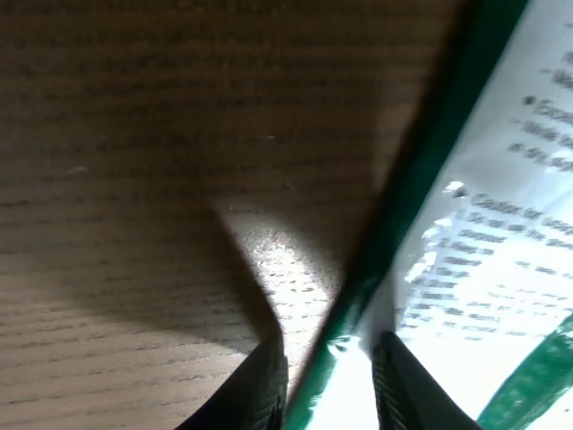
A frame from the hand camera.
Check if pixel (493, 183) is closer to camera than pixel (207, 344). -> yes
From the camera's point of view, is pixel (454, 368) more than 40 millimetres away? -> yes
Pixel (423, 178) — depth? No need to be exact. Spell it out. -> seventy-one millimetres
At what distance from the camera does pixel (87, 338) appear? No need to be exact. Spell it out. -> eighty-five millimetres
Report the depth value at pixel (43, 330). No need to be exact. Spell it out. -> eighty-two millimetres
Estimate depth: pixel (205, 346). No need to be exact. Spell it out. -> ninety-one millimetres
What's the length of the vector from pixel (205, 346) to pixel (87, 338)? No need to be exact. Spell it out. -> twenty-four millimetres
